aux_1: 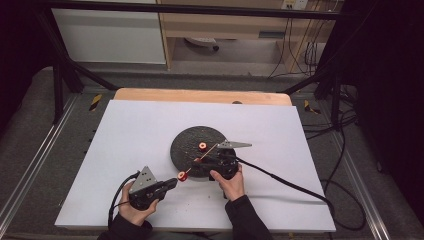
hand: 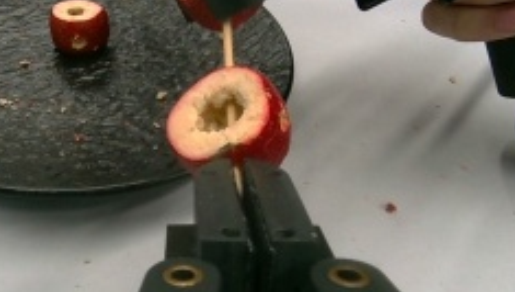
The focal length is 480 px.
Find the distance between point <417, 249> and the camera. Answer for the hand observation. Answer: Roughly 20 centimetres.
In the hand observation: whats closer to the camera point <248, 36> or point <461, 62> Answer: Looks like point <248, 36>.
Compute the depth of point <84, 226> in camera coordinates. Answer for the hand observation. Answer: Maybe 17 centimetres.
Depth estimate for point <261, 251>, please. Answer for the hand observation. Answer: It's 8 centimetres away.
